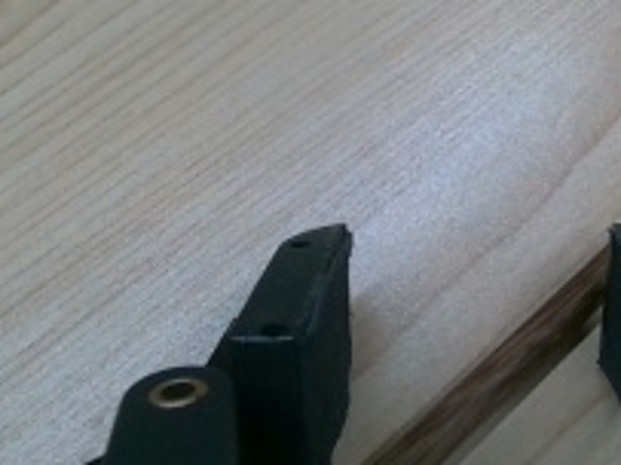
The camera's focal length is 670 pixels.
what depth is the lone chopstick at (573, 313) at
A rough figure will do. Tell me briefly.
I'd estimate 106mm.
Ranking the point at (273, 322) and the point at (4, 417) by distance from the camera, which comes out farther? Tell me briefly.
The more distant is the point at (4, 417).
Out of the point at (616, 273) and the point at (7, 142), which one is the farther away? Tell me briefly.
the point at (7, 142)
Judge whether the point at (481, 408) lies more than 170mm away from the camera.
no
I need to know if the point at (353, 160) is closer than 300mm to the camera.
yes
